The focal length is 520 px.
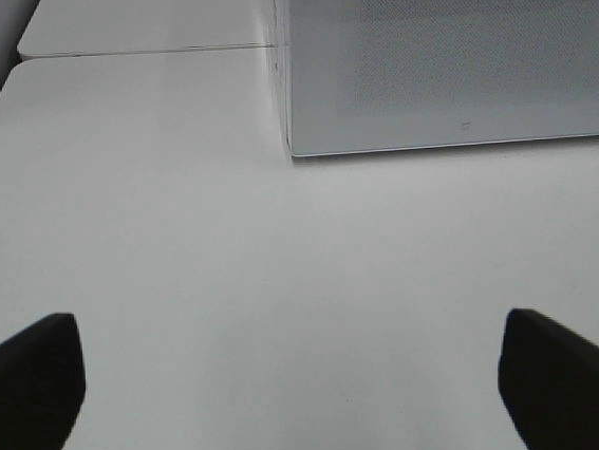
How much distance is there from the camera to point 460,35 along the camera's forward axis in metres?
0.424

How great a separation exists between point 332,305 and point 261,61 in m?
0.369

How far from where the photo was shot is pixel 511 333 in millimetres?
118

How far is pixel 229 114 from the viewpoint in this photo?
0.588 m

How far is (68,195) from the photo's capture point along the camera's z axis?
51.0 centimetres

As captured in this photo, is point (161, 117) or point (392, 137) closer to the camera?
point (392, 137)

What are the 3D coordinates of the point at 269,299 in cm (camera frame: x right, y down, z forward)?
(-2.4, 6.1, 42.5)

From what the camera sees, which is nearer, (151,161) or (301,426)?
(301,426)

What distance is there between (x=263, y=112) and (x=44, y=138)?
24.1cm

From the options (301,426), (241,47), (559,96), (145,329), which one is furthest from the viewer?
(241,47)

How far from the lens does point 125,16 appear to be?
74.8 centimetres

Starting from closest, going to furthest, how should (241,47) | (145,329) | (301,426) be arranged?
1. (301,426)
2. (145,329)
3. (241,47)

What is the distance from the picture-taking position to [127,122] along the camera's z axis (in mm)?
585

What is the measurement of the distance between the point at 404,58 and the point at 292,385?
27.7cm

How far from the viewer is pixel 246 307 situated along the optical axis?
42.0 cm

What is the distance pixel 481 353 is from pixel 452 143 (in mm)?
217

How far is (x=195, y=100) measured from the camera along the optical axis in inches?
23.96

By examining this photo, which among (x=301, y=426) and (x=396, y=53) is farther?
(x=396, y=53)

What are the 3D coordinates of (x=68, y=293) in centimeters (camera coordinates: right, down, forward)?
(-19.2, 5.6, 43.5)

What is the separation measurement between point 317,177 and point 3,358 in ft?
1.423

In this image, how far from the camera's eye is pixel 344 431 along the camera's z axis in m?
0.354

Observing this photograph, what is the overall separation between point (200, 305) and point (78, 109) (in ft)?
1.056

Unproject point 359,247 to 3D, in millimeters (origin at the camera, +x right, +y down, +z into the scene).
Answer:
(53, 20, 457)
